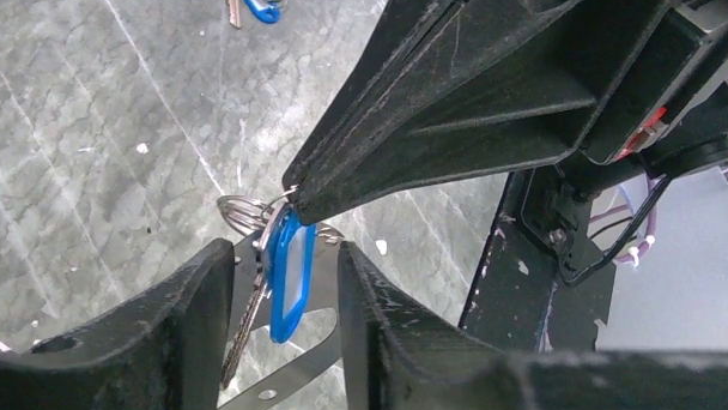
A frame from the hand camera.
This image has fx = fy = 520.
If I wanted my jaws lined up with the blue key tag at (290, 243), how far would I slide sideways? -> Right by 0.2 centimetres
